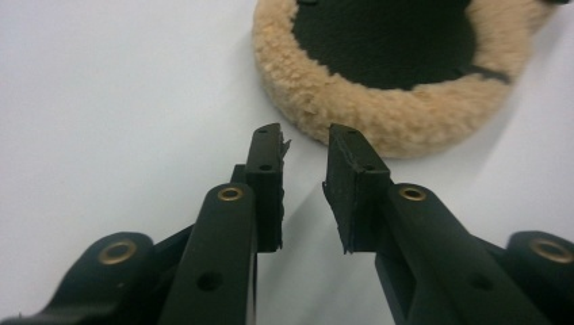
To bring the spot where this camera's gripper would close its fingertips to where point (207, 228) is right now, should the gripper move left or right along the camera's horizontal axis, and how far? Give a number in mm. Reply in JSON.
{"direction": "left", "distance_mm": 22}

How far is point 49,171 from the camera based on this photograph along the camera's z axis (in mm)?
136

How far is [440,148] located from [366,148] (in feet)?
0.180

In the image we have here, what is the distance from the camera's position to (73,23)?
18.5cm

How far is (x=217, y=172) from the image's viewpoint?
135 millimetres

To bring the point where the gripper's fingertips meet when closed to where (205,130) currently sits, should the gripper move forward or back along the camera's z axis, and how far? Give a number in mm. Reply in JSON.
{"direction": "forward", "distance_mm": 38}

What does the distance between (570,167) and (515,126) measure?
0.028 metres

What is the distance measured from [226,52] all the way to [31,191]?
0.118m

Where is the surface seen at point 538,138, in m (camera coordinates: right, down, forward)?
(0.123, -0.012, 0.142)

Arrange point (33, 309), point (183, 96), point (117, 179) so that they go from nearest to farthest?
1. point (33, 309)
2. point (117, 179)
3. point (183, 96)

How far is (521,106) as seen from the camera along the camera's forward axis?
0.497 ft

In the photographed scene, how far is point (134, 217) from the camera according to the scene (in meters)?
0.125

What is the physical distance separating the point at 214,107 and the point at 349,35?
2.98 inches

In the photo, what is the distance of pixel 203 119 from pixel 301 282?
0.090m

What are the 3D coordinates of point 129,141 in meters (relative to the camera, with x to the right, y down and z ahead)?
(-0.077, -0.010, 0.143)

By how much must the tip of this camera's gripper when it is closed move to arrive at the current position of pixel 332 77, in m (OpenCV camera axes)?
(0.015, -0.032, 0.020)

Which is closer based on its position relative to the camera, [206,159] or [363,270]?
[363,270]

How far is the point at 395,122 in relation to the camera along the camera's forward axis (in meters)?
0.116

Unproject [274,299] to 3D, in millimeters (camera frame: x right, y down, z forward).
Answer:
(-5, 51, 110)

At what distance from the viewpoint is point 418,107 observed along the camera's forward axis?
11.7cm

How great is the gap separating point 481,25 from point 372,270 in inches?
4.94

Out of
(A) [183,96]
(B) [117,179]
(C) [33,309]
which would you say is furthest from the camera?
(A) [183,96]

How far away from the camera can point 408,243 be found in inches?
2.48

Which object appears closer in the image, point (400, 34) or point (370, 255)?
point (370, 255)

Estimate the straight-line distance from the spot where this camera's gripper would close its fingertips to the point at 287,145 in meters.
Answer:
0.030

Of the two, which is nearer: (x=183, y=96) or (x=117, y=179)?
(x=117, y=179)

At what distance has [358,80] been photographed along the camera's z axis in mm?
127
